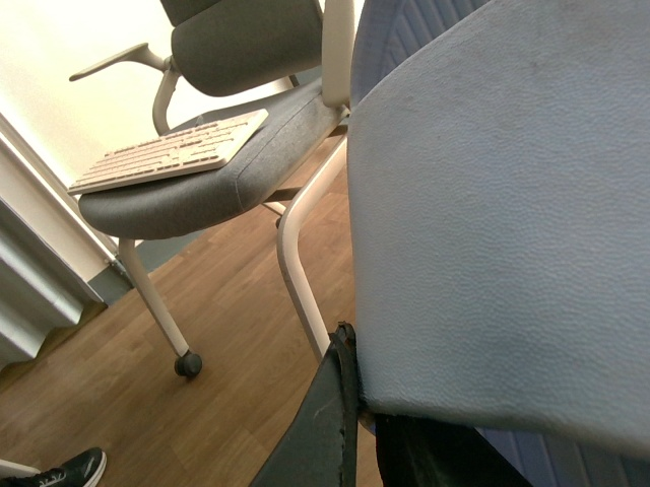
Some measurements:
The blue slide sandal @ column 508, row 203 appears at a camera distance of 2 inches.
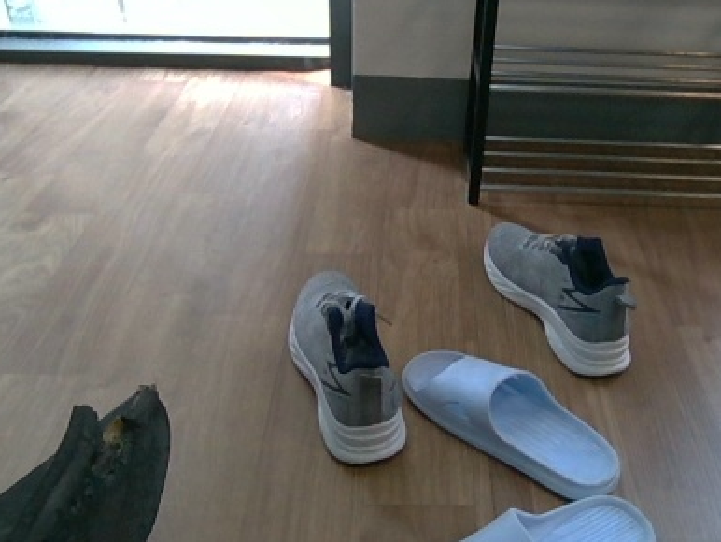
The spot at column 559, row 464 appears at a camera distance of 27 inches.
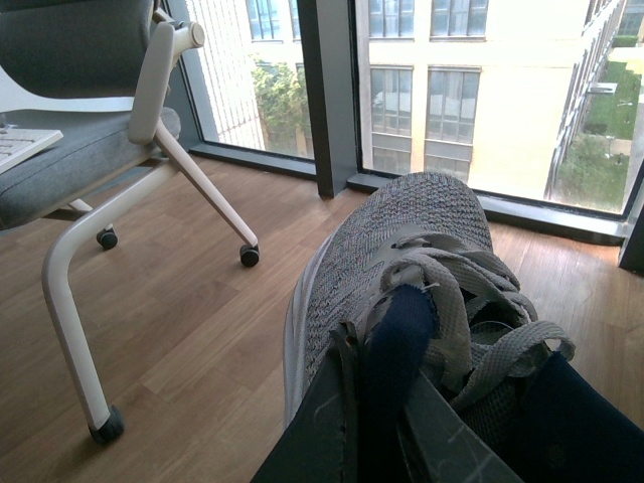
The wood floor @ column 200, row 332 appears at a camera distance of 36 inches.
